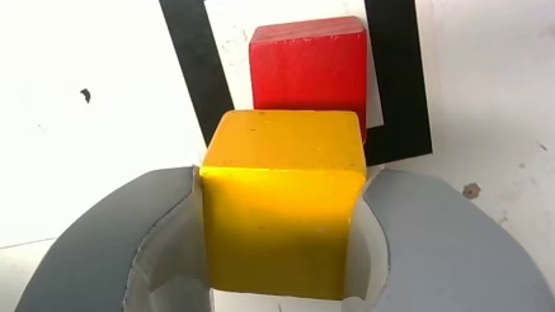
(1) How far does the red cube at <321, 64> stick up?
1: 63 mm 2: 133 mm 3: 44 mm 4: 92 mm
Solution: 3
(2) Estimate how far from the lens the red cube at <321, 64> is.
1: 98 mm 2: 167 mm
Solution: 2
